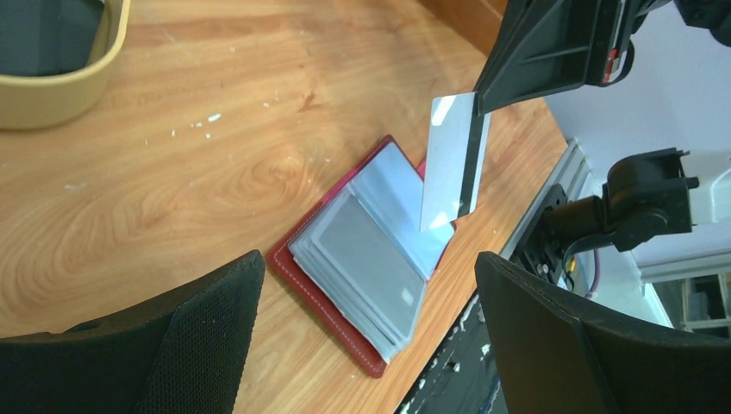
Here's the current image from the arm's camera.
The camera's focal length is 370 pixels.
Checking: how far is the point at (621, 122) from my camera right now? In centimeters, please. approx. 65.3 centimeters
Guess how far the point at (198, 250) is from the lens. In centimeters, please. approx. 18.6 centimeters
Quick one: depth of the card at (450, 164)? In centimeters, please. approx. 22.8 centimeters
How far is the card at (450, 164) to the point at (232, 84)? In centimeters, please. approx. 14.3 centimeters
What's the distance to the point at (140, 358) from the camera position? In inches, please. approx. 2.7 inches
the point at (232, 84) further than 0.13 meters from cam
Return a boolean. true
